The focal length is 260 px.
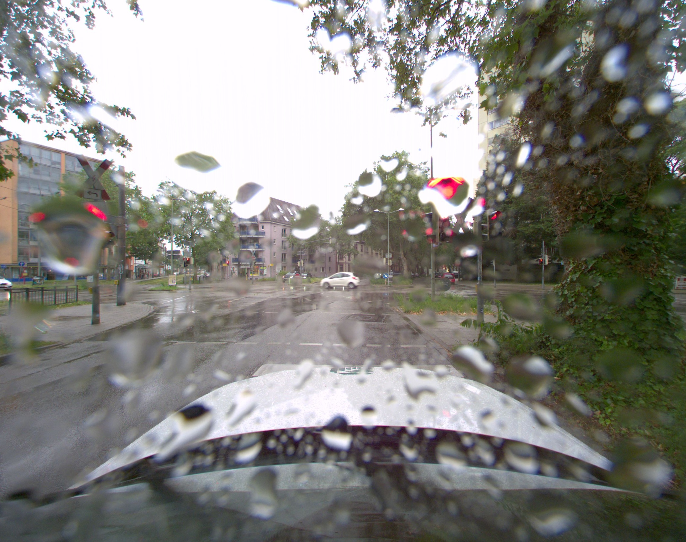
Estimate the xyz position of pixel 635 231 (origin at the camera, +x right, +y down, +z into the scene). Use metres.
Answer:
(25.34, -3.30, 22.63)

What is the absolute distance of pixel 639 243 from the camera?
21940 mm

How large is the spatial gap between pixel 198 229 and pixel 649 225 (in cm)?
5304

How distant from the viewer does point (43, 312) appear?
10365 mm

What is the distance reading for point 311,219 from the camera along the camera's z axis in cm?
5473

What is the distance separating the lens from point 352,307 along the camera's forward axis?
10523mm

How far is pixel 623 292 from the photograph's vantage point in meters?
22.1

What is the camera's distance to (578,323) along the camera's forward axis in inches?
122

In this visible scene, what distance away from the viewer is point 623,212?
24400 mm

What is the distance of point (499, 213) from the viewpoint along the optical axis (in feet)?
22.0

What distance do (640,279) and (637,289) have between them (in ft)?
4.01

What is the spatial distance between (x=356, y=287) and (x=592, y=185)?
1991 centimetres

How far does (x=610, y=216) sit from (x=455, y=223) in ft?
90.7

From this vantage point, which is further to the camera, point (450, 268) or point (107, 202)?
point (107, 202)

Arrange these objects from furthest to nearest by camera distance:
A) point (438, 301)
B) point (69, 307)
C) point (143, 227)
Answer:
point (143, 227) → point (69, 307) → point (438, 301)

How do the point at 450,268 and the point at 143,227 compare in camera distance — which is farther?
the point at 143,227

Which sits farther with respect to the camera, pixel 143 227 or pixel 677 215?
pixel 143 227

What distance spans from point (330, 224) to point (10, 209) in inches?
2240

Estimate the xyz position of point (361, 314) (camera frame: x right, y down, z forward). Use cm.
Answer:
(46, 153, 880)

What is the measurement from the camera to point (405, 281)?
106ft

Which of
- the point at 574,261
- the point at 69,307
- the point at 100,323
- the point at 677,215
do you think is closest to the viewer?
the point at 100,323

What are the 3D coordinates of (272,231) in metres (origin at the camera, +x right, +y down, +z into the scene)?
(-15.78, -7.91, 54.13)

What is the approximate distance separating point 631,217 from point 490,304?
24.9 meters
